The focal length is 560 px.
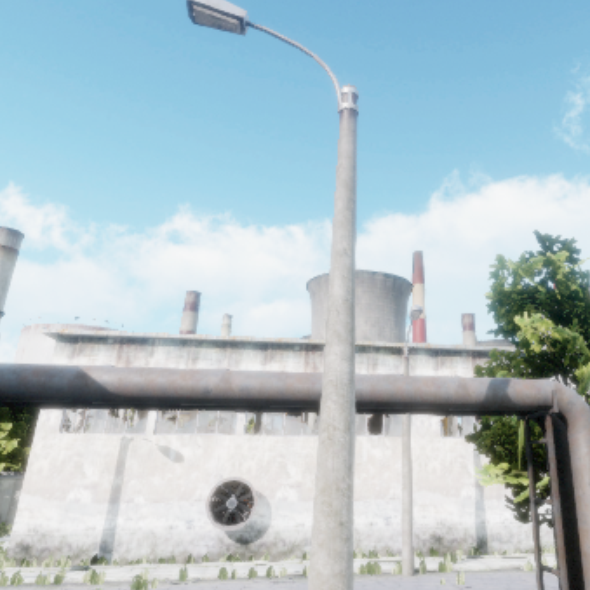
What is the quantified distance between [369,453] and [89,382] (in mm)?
20779

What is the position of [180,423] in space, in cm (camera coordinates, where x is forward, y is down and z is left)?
(5349, 1120, 946)

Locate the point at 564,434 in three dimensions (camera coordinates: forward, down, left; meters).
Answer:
(10.47, 2.75, -5.35)

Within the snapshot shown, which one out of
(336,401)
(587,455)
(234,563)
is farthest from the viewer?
(234,563)

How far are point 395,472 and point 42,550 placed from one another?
15582mm

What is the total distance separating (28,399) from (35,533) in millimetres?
20539

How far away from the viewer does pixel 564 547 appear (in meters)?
9.18

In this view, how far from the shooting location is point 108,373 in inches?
386

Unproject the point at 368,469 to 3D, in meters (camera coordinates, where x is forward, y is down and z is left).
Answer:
(27.97, 8.46, -3.85)

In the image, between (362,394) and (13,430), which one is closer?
(362,394)

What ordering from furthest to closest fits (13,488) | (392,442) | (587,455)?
(13,488) > (392,442) > (587,455)

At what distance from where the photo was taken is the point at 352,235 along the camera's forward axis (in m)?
7.16

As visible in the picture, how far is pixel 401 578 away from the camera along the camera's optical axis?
22.0 metres

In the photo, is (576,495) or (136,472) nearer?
(576,495)

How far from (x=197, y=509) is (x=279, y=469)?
3901 mm

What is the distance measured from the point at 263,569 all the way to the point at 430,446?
372 inches

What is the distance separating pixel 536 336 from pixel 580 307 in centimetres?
136

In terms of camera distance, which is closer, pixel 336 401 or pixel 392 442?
pixel 336 401

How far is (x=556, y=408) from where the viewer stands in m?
9.51

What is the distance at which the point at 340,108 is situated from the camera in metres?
7.77

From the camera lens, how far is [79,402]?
10742 mm

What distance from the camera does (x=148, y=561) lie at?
2700 cm

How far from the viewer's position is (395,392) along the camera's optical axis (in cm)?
967
